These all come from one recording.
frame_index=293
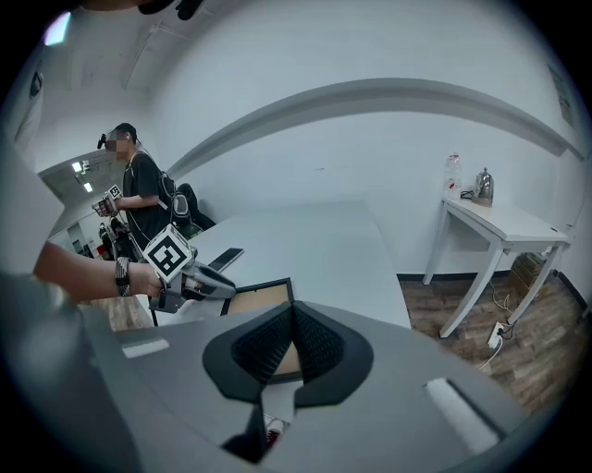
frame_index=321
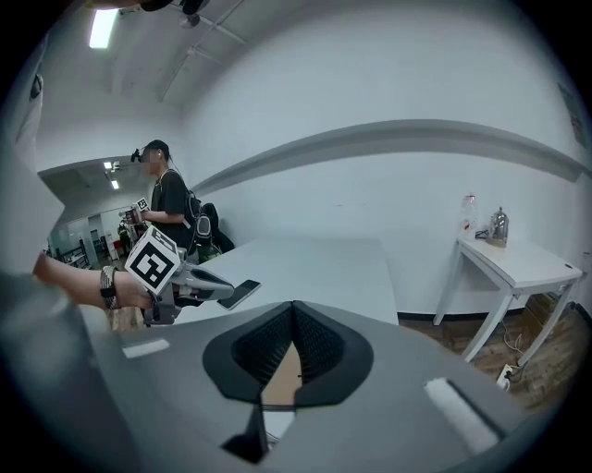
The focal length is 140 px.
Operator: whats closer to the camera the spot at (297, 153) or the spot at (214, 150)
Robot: spot at (297, 153)
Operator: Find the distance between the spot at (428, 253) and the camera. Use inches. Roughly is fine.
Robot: 31
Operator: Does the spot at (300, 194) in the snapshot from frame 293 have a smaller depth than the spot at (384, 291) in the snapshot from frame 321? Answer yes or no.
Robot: No.
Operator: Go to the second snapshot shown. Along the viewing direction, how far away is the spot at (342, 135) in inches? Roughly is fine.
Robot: 32
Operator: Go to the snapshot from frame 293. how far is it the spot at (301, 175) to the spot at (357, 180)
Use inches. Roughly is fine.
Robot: 16
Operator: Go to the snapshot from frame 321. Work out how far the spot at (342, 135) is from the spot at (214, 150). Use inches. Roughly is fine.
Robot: 55
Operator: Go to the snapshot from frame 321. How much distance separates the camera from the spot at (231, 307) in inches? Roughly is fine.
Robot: 16
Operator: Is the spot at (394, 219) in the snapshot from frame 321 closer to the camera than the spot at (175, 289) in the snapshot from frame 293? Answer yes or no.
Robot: No.
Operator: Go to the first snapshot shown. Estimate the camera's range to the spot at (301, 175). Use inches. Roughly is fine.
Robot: 40
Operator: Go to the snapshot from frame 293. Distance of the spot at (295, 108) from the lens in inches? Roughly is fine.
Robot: 31
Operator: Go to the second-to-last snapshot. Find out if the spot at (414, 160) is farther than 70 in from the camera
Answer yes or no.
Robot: No.
